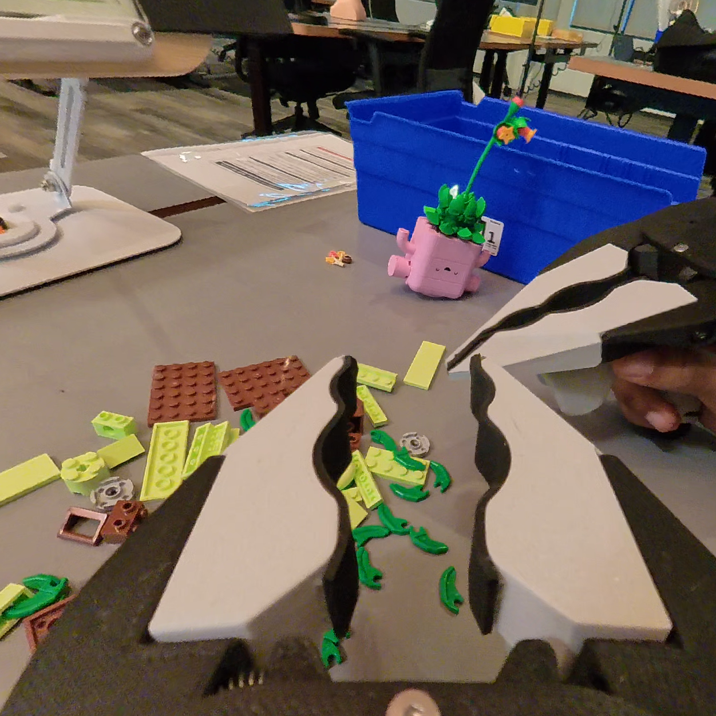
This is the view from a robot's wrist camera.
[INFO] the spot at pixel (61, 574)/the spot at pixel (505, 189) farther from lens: The spot at pixel (505, 189).
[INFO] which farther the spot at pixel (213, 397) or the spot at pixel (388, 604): The spot at pixel (213, 397).
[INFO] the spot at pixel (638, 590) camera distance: 5.9 cm.
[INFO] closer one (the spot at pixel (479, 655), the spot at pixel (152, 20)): The spot at pixel (479, 655).
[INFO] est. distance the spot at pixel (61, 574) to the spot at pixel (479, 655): 16.2 cm.
